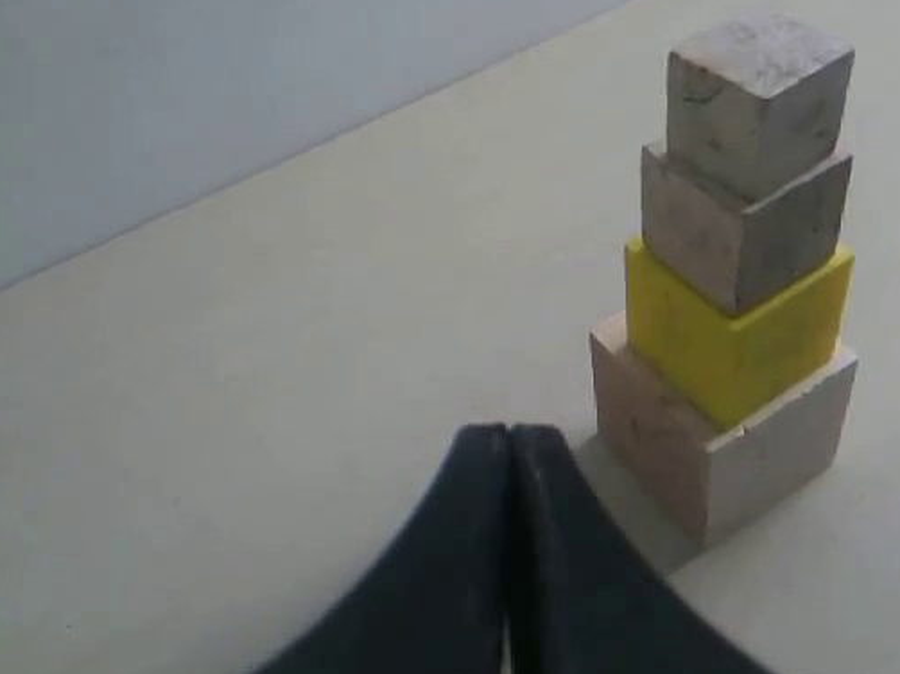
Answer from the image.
If a level laser beam moves downward across the image from its top, which of the yellow strip or the small cube at (755,88) does it cross first? the small cube
If the image is revealed gradually from the bottom up, which of the small cube at (755,88) or the yellow strip appears last? the small cube
After flipping this image so top swaps with bottom, is the small cube at (755,88) on the right or left? right
